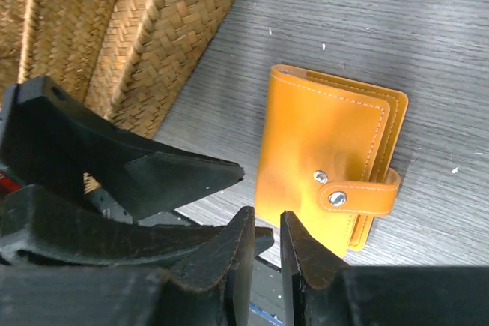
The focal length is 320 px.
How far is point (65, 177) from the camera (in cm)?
15.2
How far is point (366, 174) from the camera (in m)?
0.169
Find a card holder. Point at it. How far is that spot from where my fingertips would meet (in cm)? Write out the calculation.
Where the fingertips would meet: pixel (266, 217), depth ≈ 14.9 cm
Card holder: pixel (327, 176), depth ≈ 18.3 cm
Forward = object depth - fingertip depth = 18.3 - 14.9 = 3.4 cm
Right of the fingertips ≈ 3.4 cm
Down from the fingertips ≈ -1.9 cm
Total distance = √(forward² + right² + down²) = √(3.4² + 3.4² + (-1.9)²) = 5.2 cm
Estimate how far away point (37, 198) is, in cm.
10.3
